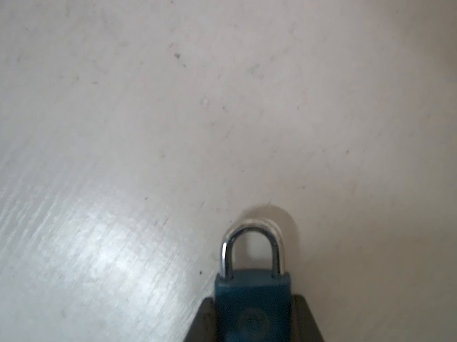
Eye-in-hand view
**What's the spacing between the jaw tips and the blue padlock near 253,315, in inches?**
Looks like 0.3 inches.

